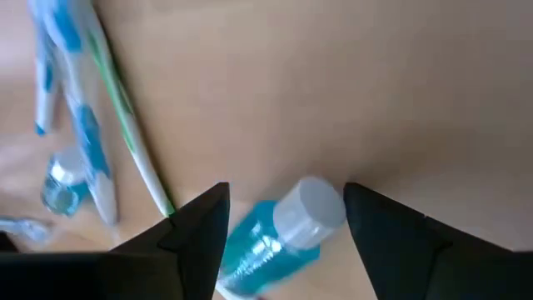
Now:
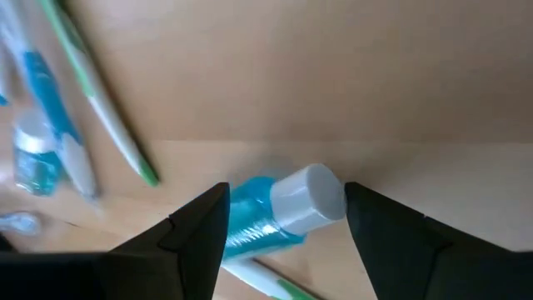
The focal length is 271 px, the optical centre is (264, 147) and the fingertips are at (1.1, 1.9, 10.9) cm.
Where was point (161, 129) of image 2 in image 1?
[188, 177]
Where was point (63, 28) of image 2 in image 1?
[118, 96]
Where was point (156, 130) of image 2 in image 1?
[184, 179]
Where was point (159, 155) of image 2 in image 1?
[183, 200]
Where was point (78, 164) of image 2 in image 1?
[105, 197]
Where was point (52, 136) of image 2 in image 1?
[86, 171]
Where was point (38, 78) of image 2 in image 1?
[86, 129]
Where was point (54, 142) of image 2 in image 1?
[88, 177]
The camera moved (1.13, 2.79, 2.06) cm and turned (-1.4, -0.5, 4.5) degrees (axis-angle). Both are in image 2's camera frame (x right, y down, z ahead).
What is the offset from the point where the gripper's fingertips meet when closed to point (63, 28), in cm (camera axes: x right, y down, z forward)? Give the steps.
In image 1: (118, 96)
Lens distortion: small
With the camera's turn undone = (118, 96) rotated by (1.4, 0.5, -4.5) degrees = (117, 101)
Shift in y = 101 - 28 = 73 px
Pixels from centre = 101 - 147 = -46 px
Depth = (focal length * move down - pixels from centre * move ahead) / shift = (271 * 2.79 - (-46) * 2.06) / 73 = (756.09 - (-94.76)) / 73 = 850.85 / 73 = 11.7 cm
Right of the camera = (x - centre x) * depth / focal length = (63 - 264) * 11.7 / 271 = -8.7 cm
Down from the camera = (y - centre y) * depth / focal length = (28 - 147) * 11.7 / 271 = -5.1 cm
Offset = (right, down, depth) - fingertips = (-8.7, -5.1, 11.7) - (1.1, 1.9, 10.9) = (-9.8, -7.0, 0.8) cm
Would the fingertips close on that exact spot? no
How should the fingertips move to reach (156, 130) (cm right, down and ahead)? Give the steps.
In image 1: (184, 179)
Lens distortion: small
With the camera's turn undone = (184, 179) rotated by (1.4, 0.5, -4.5) degrees = (189, 178)
Shift in y = 178 - 130 = 48 px
Pixels from centre = 178 - 147 = 31 px
Depth = (focal length * move down - pixels from centre * move ahead) / shift = (271 * 2.79 - 31 * 2.06) / 48 = (756.09 - 63.86) / 48 = 692.23 / 48 = 14.4 cm
Right of the camera = (x - centre x) * depth / focal length = (156 - 264) * 14.4 / 271 = -5.7 cm
Down from the camera = (y - centre y) * depth / focal length = (130 - 147) * 14.4 / 271 = -0.9 cm
Offset = (right, down, depth) - fingertips = (-5.7, -0.9, 14.4) - (1.1, 1.9, 10.9) = (-6.8, -2.8, 3.5) cm
Would the fingertips close on that exact spot? no
